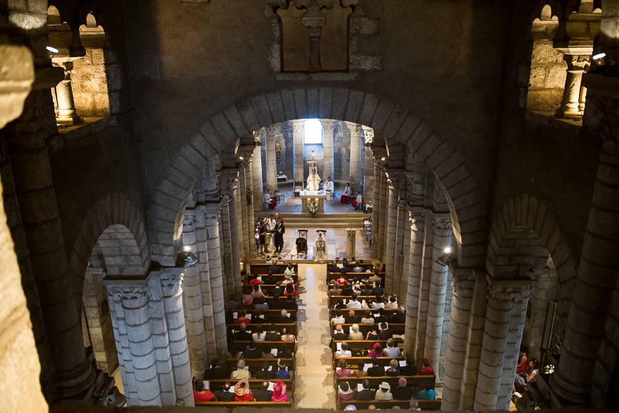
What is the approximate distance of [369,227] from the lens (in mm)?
24109

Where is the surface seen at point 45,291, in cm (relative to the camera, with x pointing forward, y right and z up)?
(522, -288, -93)

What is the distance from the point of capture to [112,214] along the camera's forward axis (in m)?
7.65

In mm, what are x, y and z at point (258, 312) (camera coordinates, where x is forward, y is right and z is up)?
(16234, -1719, -3601)

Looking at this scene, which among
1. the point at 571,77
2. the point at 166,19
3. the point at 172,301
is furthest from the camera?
the point at 172,301

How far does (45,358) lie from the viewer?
5172 mm

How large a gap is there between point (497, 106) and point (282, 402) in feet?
27.4

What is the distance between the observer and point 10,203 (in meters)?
4.66

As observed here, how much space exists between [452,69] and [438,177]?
1.88m

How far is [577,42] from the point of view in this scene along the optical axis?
622 centimetres

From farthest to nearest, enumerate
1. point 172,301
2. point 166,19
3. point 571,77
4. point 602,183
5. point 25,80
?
point 172,301 > point 166,19 > point 571,77 > point 602,183 > point 25,80

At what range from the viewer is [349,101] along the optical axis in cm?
845

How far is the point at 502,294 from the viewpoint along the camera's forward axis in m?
8.51

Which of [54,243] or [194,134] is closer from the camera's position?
[54,243]

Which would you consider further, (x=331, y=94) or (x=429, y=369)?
(x=429, y=369)

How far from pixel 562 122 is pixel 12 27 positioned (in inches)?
247

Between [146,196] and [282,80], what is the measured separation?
3276 mm

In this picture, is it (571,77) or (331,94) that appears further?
(331,94)

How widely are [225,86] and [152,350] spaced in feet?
17.4

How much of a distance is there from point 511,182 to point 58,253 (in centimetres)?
662

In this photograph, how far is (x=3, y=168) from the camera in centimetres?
459

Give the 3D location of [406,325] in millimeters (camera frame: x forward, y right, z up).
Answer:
(14273, 2888, -3557)

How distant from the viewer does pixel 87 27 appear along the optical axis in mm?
7441
